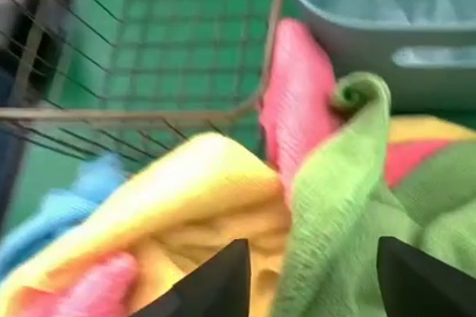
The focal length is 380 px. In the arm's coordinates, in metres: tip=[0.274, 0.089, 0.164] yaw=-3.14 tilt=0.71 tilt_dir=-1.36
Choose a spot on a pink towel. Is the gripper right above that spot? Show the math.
Pink towel: pixel (297, 120)
Going straight down, the gripper lands at: (314, 264)
Gap right in the image ~ -0.009 m
Gap up in the image ~ 0.074 m
Image right, in the arm's axes = (cos(yaw), sin(yaw)) = (cos(-3.14), sin(-3.14)) = (-1.000, -0.002)
Image up, in the arm's axes = (-sin(yaw), cos(yaw)) = (0.002, -1.000)
Move = gap right * image right + gap up * image up = -0.009 * (-1.000, -0.002) + 0.074 * (0.002, -1.000) = (0.009, -0.074) m
Target = tip + move = (0.274, 0.089) + (0.009, -0.074) = (0.283, 0.015) m
Distance to move = sqrt(0.009**2 + (-0.074)**2) = 0.075 m
Lined up (within 0.02 m)? 0.075 >= 0.02, so no
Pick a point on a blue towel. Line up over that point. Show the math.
Blue towel: pixel (69, 204)
Going straight down, the gripper lands at: (314, 264)
Gap right in the image ~ -0.160 m
Gap up in the image ~ 0.053 m
Image right, in the arm's axes = (cos(yaw), sin(yaw)) = (cos(-3.14), sin(-3.14)) = (-1.000, -0.002)
Image up, in the arm's axes = (-sin(yaw), cos(yaw)) = (0.002, -1.000)
Move = gap right * image right + gap up * image up = -0.160 * (-1.000, -0.002) + 0.053 * (0.002, -1.000) = (0.160, -0.053) m
Target = tip + move = (0.274, 0.089) + (0.160, -0.053) = (0.434, 0.036) m
Distance to move = sqrt(0.160**2 + (-0.053)**2) = 0.169 m
Lined up to begin with (within 0.02 m)? 0.169 >= 0.02, so no
